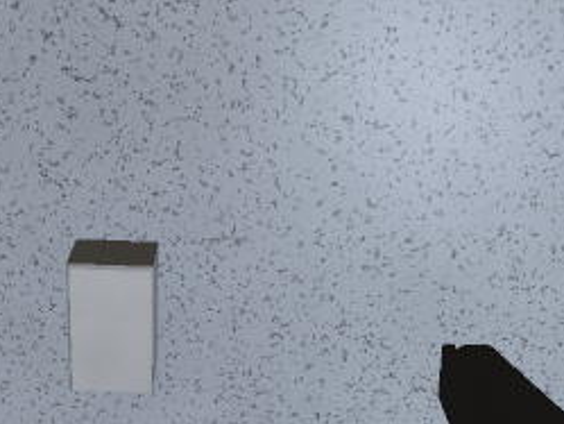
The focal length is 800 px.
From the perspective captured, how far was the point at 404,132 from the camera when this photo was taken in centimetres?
25.9

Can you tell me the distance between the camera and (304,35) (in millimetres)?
244

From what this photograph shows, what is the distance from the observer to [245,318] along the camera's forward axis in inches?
11.15

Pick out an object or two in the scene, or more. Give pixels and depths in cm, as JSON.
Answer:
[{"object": "block", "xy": [112, 316], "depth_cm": 25.7}]

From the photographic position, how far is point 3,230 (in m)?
0.265

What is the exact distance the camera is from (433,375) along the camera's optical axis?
297 millimetres

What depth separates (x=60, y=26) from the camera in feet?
0.783

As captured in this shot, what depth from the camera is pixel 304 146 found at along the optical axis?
259 mm

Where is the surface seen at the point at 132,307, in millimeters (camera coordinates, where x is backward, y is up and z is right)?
(-256, -30, -48)

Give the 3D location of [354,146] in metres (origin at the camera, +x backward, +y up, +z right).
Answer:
(-0.260, 0.021, 0.023)

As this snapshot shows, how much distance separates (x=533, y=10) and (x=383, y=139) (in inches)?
2.37

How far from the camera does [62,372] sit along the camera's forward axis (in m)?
0.288
